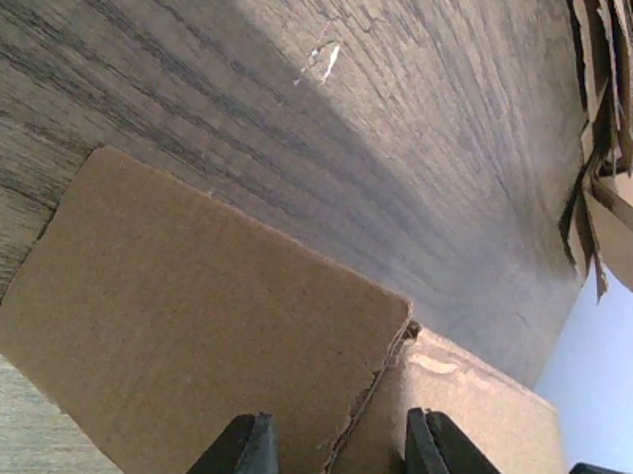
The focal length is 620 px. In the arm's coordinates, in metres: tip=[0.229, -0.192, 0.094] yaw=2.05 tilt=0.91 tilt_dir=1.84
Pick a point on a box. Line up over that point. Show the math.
Box: at (158, 312)
Where the gripper would land: (326, 437)
Offset right in the image ≈ 0.001 m
Offset up in the image ≈ 0.003 m
Image right, in the arm's axes = (cos(yaw), sin(yaw)) = (cos(2.05), sin(2.05)) = (-0.461, 0.887)
Image up, in the arm's axes = (-sin(yaw), cos(yaw)) = (-0.887, -0.461)
Move = offset right × image right + offset up × image up = 0.001 × (-0.461, 0.887) + 0.003 × (-0.887, -0.461) = (-0.003, 0.000) m
New position = tip + move = (0.229, -0.192) + (-0.003, 0.000) = (0.226, -0.192) m
Distance to move = √((-0.003)² + 0.000²) = 0.003 m
Lined up already (within 0.02 m)? 0.003 < 0.02, so yes
